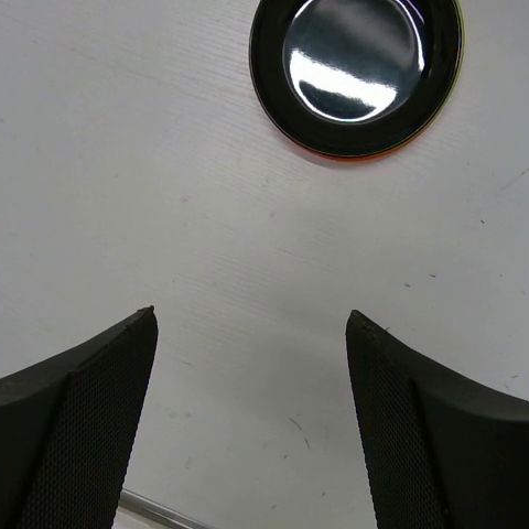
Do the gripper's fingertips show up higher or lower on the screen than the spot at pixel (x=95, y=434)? higher
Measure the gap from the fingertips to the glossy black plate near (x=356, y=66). approx. 25.6 centimetres
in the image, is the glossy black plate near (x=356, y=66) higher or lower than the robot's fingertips higher
